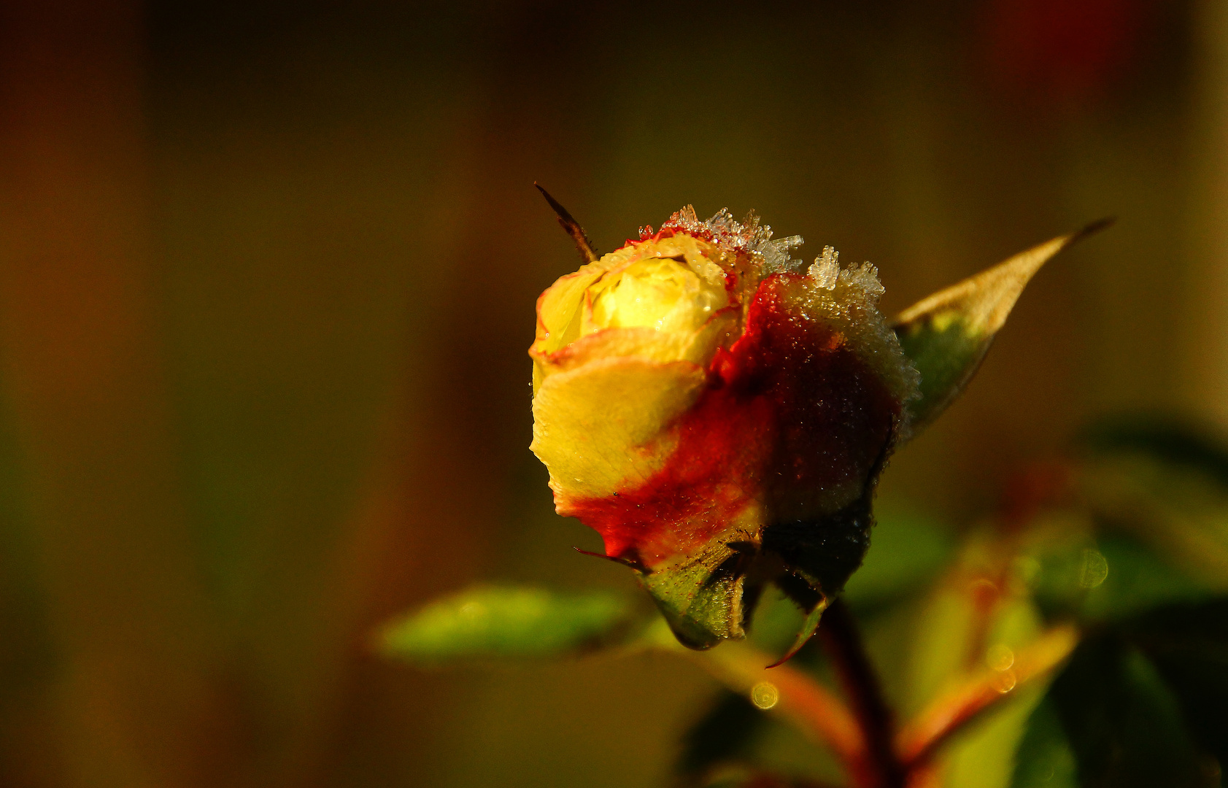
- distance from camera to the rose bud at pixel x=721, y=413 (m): 0.050
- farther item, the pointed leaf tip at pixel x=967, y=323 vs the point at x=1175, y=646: point at x=1175, y=646
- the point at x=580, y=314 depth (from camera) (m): 0.053
